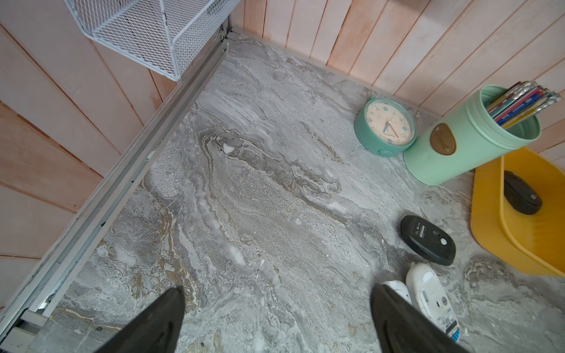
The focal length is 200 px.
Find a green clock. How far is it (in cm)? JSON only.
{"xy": [385, 126], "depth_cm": 40.4}
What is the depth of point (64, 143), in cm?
27.3
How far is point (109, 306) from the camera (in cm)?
25.4
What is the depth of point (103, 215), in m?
0.299
